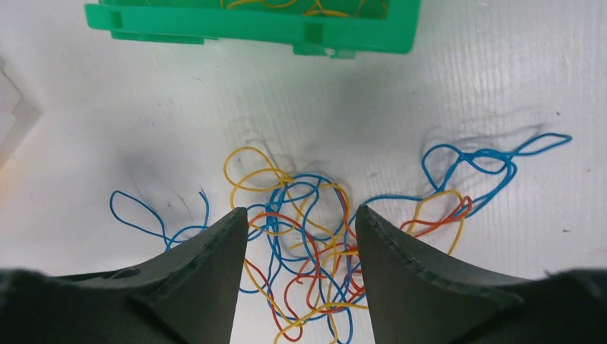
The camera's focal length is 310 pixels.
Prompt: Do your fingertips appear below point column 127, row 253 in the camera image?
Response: no

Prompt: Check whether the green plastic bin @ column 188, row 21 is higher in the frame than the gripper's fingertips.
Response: yes

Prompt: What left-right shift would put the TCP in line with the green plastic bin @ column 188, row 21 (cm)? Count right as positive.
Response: -4.7

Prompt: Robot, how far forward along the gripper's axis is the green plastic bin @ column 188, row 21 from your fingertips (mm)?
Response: 49

